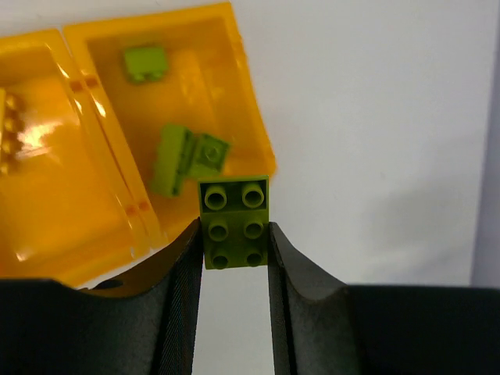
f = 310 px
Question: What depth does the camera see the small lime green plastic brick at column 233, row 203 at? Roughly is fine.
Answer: It's roughly 14 centimetres from the lens.

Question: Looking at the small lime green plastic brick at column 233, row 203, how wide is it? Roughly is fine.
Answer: Around 3 centimetres, I'd say.

